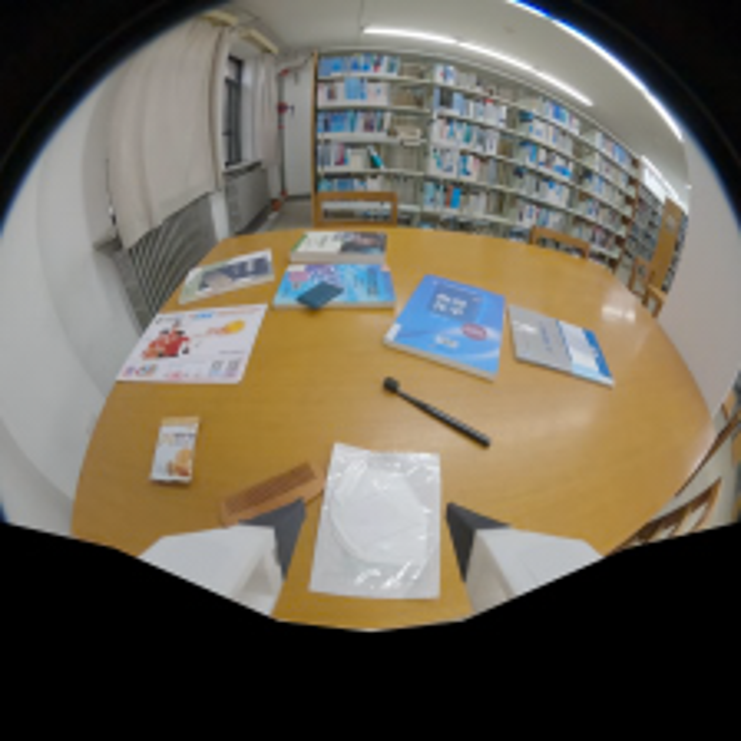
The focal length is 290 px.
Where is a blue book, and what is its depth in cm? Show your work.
Location: (448, 322)
Opposite edges: (406, 307), (500, 339)
Size in pixels = sqrt((500 - 406)^2 + (339 - 307)^2) = 99 px
True size: about 19.9 cm
Distance = focal length * true size / size in pixels = 290 * 19.9 / 99 = 58.3 cm
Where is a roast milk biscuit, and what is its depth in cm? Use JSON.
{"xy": [173, 451], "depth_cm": 32.9}
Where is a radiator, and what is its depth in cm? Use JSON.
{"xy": [167, 249], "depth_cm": 143.2}
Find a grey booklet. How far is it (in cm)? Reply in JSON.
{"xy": [560, 345], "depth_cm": 53.0}
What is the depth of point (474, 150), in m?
1.78
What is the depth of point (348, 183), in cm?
204.9
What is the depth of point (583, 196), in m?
2.01
